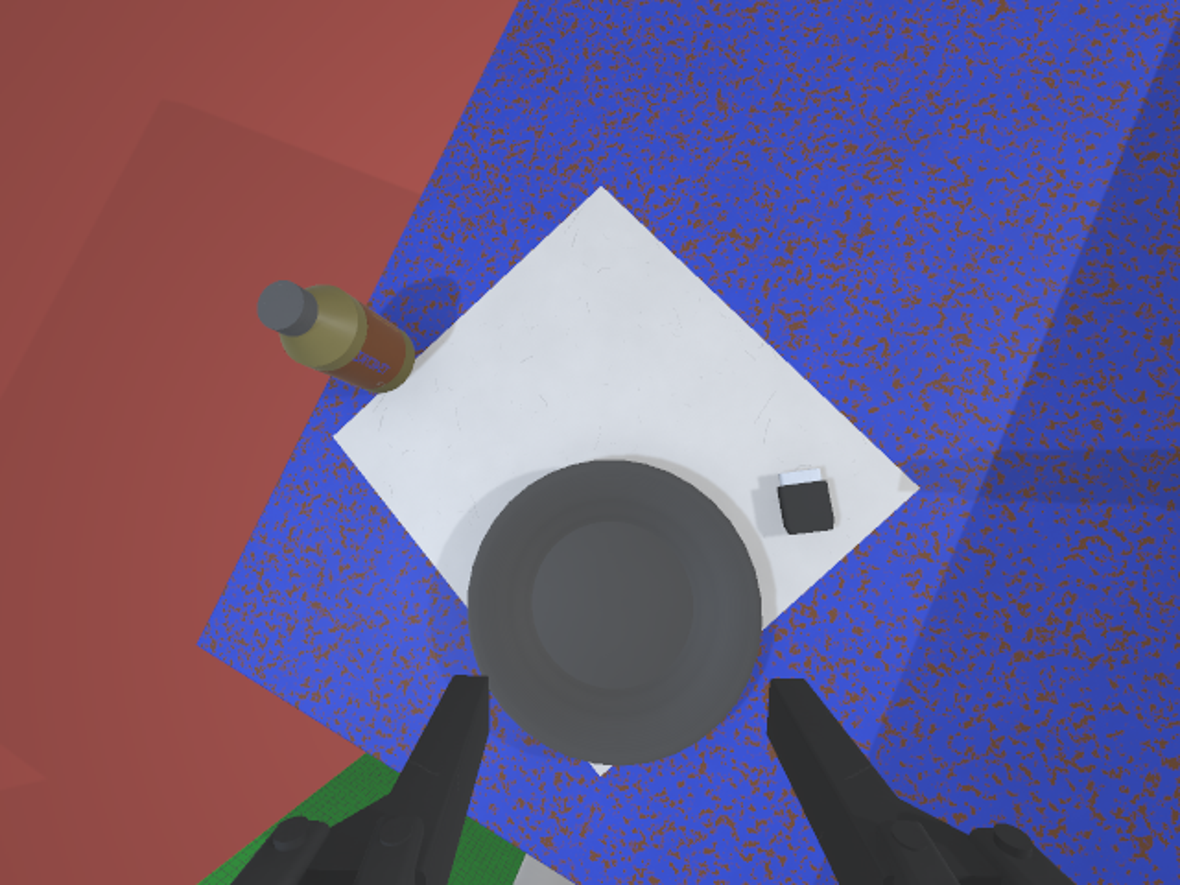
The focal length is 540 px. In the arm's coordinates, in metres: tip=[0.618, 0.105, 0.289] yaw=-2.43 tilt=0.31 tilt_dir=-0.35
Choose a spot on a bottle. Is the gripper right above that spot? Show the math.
Bottle: at (338, 336)
Going straight down, the gripper lands at: (657, 578)
Gap right in the image ≈ -0.194 m
Gap up in the image ≈ 0.150 m
Image right, in the arm's axes = (cos(yaw), sin(yaw)) = (cos(-2.43), sin(-2.43)) = (-0.757, -0.653)
Image up, in the arm's axes = (-sin(yaw), cos(yaw)) = (0.653, -0.757)
Move = gap right × image right + gap up × image up = -0.194 × (-0.757, -0.653) + 0.150 × (0.653, -0.757) = (0.245, 0.013) m
Goal = tip + move = (0.618, 0.105) + (0.245, 0.013) = (0.863, 0.118) m
Distance to move = √(0.245² + 0.013²) = 0.245 m
Lined up (within 0.02 m)? 0.245 ≥ 0.02, so no
